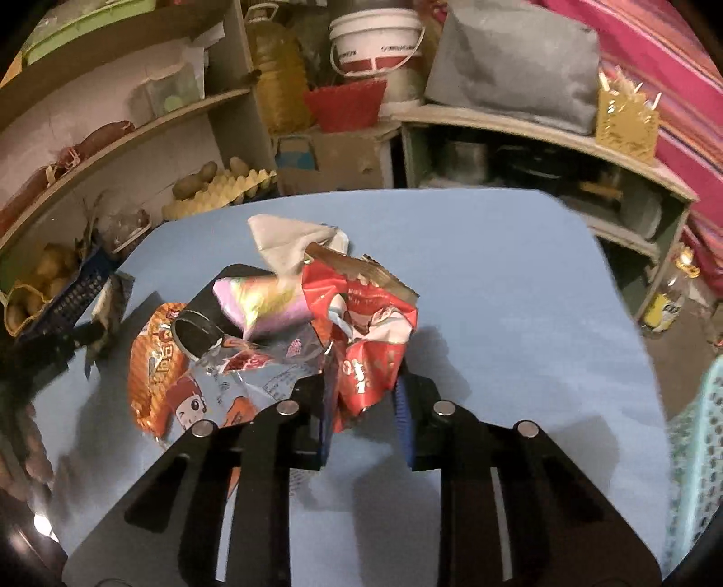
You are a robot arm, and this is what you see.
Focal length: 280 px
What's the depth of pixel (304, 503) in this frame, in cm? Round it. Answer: About 12 cm
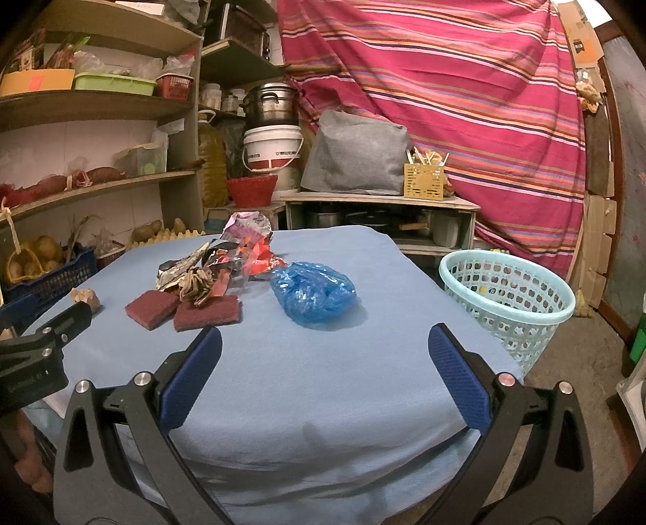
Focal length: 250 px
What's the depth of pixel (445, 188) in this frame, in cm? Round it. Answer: About 95 cm
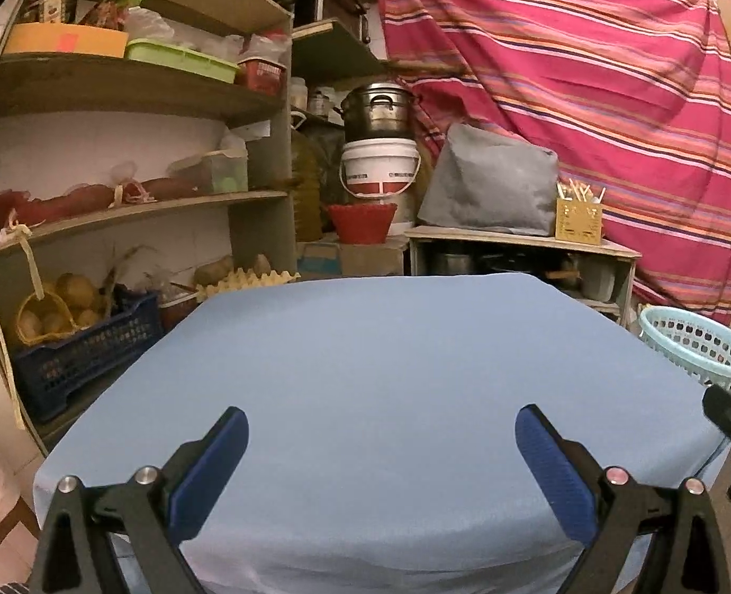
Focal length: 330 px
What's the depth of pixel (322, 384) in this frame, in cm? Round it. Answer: About 32 cm
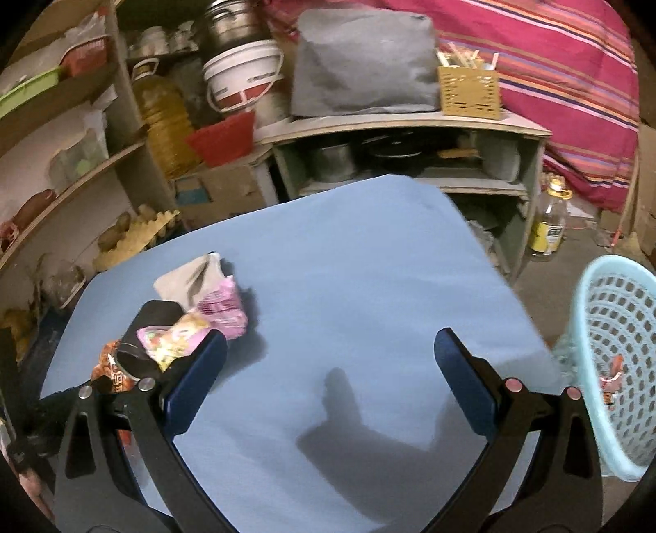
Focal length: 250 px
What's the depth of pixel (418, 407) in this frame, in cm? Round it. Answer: About 14 cm
